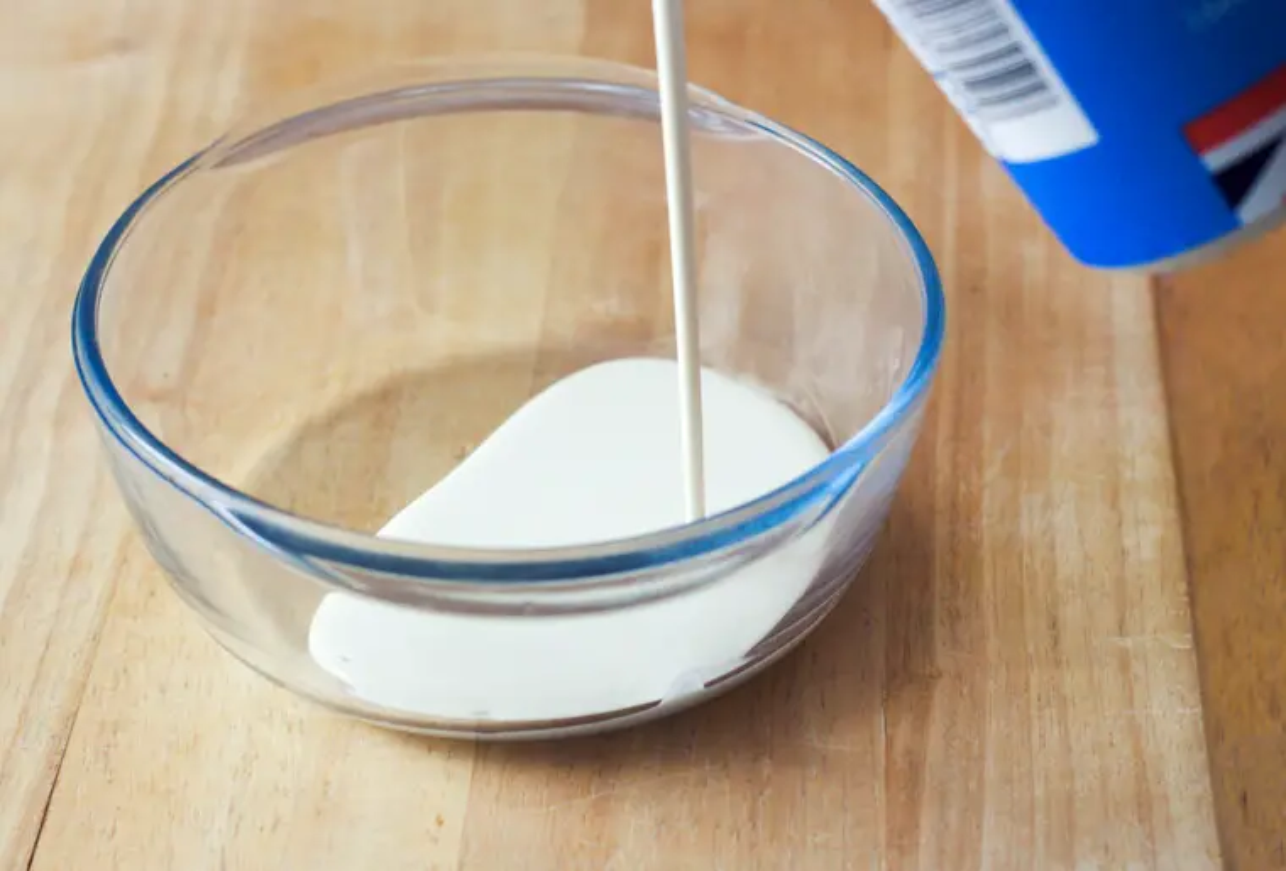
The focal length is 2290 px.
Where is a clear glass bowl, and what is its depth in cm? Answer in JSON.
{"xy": [445, 335], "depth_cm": 58.7}
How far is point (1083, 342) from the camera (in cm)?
56.5
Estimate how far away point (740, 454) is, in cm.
52.6
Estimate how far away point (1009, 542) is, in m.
0.513
